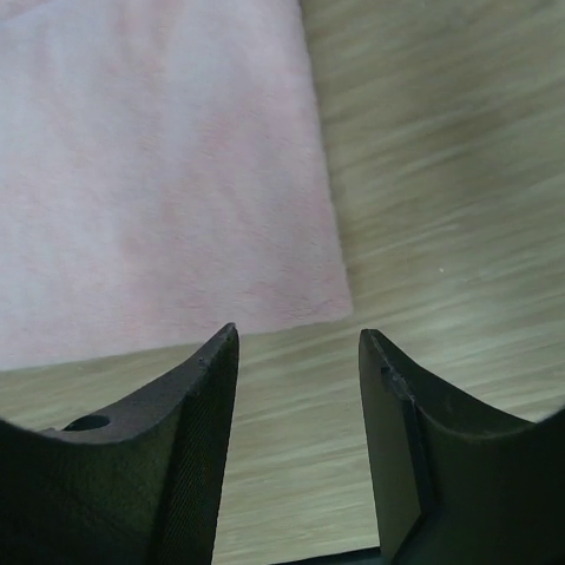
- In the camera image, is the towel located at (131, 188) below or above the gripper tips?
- In the camera image, the towel located at (131, 188) is above the gripper tips.
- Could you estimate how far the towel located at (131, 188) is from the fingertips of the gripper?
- Around 15.7 cm to the towel.
